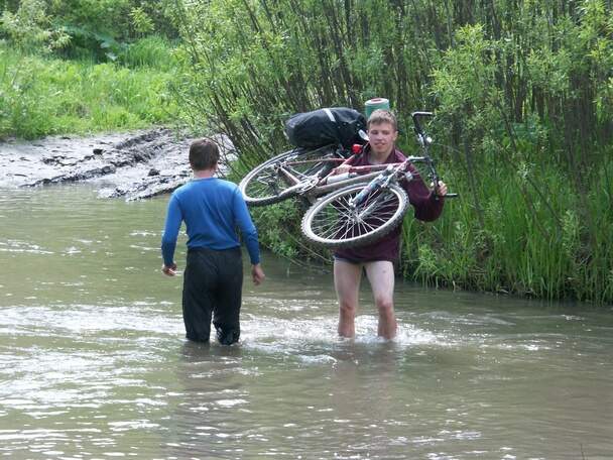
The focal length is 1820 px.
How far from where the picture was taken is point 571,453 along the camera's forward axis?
9.07 meters

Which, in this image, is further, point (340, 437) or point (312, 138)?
point (312, 138)

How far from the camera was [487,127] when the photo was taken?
51.0 ft

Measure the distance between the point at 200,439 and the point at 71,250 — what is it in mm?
11030

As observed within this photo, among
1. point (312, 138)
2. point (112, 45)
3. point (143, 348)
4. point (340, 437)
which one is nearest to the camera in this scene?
point (340, 437)

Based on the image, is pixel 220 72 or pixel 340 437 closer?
pixel 340 437

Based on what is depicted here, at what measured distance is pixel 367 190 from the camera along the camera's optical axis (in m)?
13.1

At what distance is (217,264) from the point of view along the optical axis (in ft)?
39.6

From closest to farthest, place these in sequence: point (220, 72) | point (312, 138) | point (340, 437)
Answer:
point (340, 437) < point (312, 138) < point (220, 72)

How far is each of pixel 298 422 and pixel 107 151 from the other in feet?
82.6

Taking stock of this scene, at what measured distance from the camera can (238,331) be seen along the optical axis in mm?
12715

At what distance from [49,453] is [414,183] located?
464 centimetres

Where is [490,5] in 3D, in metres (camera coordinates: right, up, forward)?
(1.74, 2.12, 17.20)

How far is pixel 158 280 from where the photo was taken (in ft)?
57.7

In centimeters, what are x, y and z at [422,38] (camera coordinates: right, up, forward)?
(112, 184, 1752)

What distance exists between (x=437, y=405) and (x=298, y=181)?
4789mm

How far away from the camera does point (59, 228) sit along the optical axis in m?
22.8

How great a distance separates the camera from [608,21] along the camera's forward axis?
1358cm

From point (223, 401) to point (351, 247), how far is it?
87.2 inches

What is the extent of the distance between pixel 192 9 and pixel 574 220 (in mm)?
6224

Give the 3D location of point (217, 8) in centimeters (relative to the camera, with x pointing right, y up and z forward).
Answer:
(-96, 238, 1964)

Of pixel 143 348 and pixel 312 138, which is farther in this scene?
pixel 312 138

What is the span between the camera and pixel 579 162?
52.3ft
